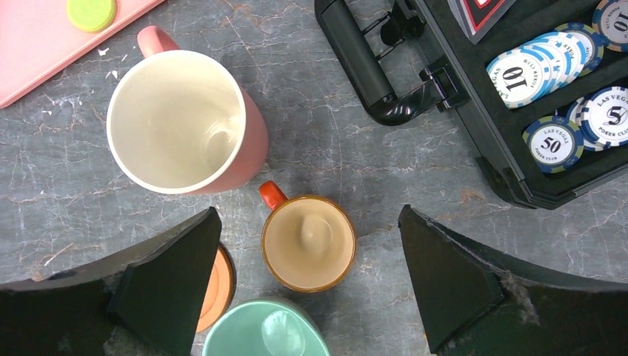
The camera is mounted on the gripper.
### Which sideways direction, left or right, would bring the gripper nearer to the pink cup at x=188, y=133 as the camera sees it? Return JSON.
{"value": "left"}

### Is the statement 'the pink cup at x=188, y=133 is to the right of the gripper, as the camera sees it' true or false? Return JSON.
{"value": "false"}

